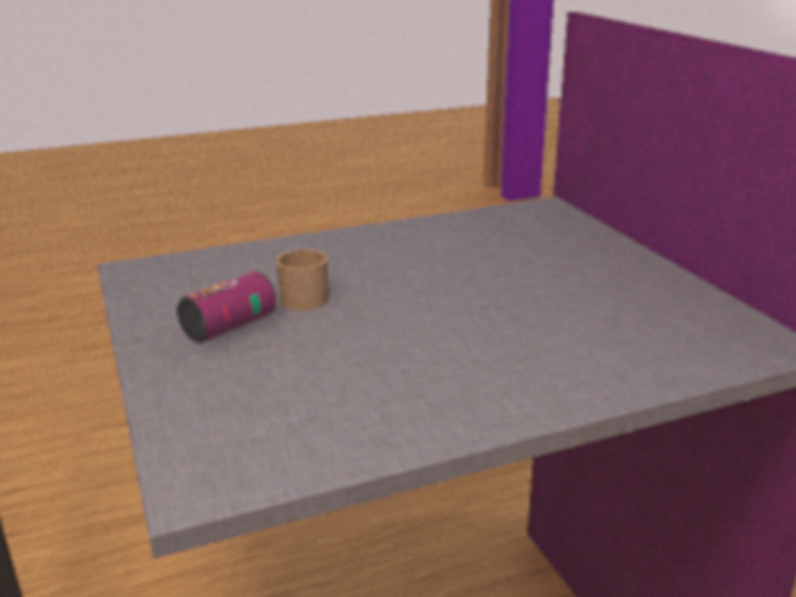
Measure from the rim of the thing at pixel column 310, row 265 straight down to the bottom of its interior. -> 5.9 centimeters
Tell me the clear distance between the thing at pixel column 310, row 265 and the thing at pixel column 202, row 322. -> 2.8 centimeters
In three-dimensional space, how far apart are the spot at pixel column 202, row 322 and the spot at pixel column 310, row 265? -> 21.7 centimeters
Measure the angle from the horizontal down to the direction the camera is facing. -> 26°
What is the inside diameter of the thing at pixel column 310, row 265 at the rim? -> 6.6 centimeters
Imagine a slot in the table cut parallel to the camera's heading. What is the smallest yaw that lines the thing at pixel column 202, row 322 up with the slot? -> 44°
